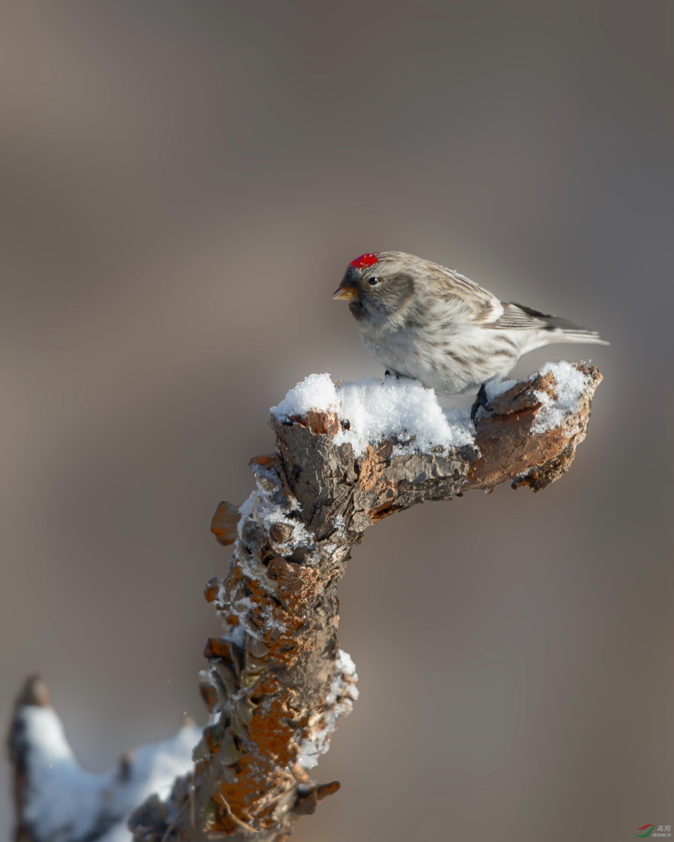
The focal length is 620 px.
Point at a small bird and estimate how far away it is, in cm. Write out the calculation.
Position in the image: (442, 322)
Edges: (336, 292), (607, 343)
Size in pixels = √((607 − 336)² + (343 − 292)²) = 276 px
Physical size ≈ 12.0 cm
Depth = focal length × physical size / size in pixels = 620 × 12.0 / 276 = 27.0 cm
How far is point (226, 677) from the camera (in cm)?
25.4
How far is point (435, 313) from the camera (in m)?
0.266
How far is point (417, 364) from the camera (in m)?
0.265
